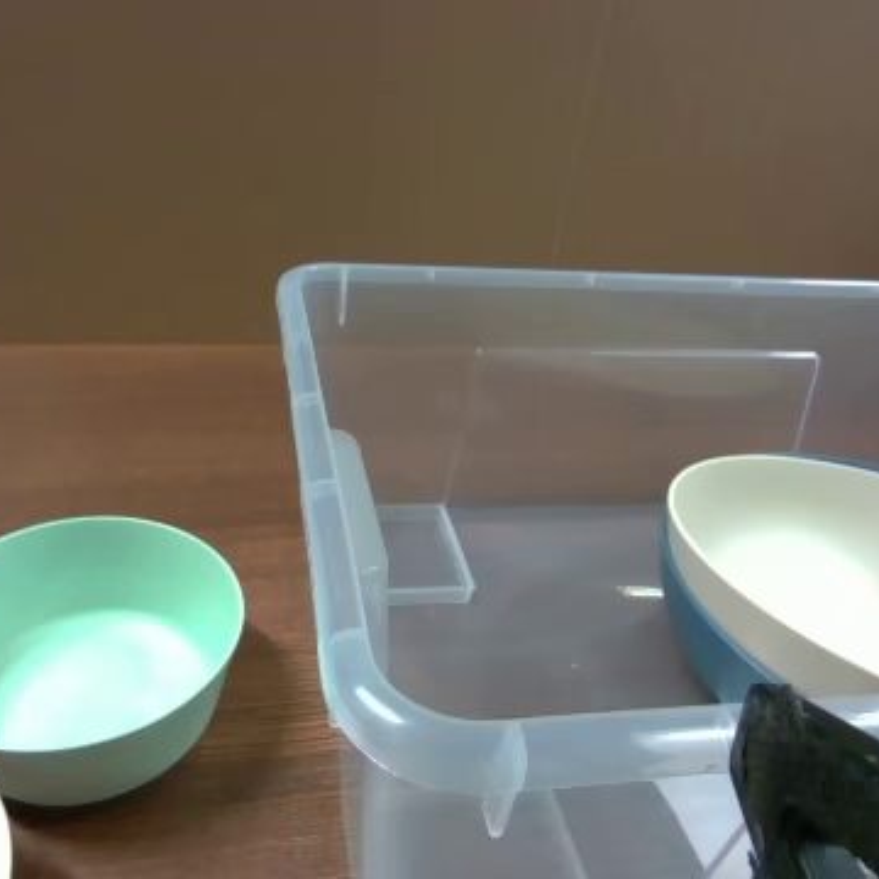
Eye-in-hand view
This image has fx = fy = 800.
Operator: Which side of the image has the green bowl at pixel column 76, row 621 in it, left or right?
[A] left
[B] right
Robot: A
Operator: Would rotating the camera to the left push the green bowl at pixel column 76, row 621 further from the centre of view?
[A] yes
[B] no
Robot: B
